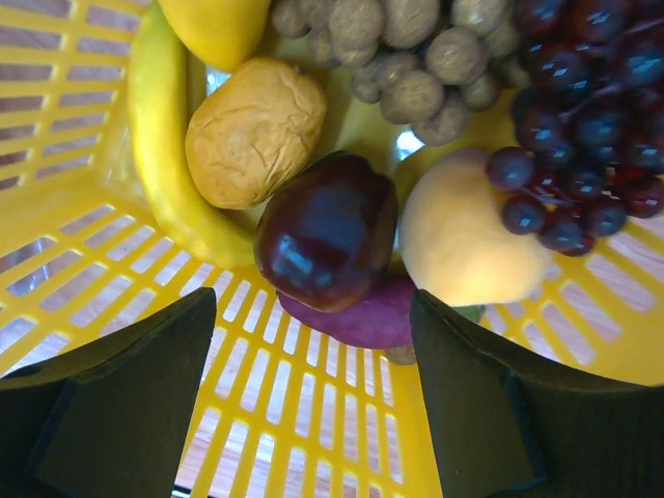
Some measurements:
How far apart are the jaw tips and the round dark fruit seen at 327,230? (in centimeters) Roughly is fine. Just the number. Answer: 6
